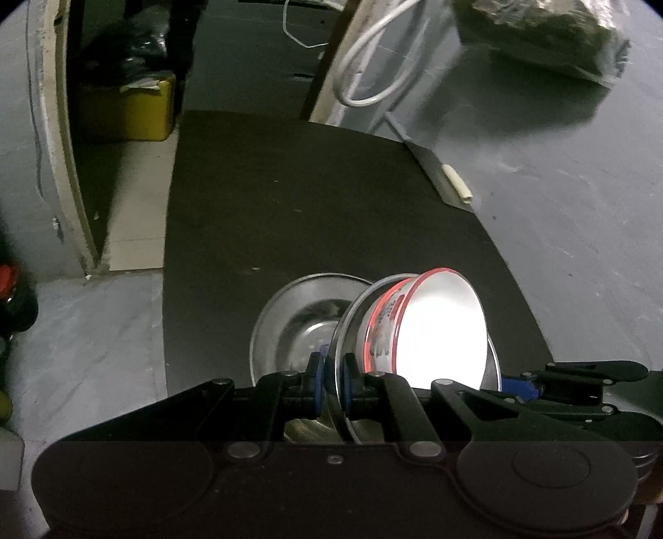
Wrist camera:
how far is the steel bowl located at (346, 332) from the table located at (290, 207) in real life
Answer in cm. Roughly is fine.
About 23 cm apart.
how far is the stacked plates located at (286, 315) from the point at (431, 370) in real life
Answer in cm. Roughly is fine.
About 11 cm apart.
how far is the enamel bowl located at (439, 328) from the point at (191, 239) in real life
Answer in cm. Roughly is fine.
About 23 cm apart.
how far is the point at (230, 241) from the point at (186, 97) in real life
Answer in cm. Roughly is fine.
About 94 cm apart.
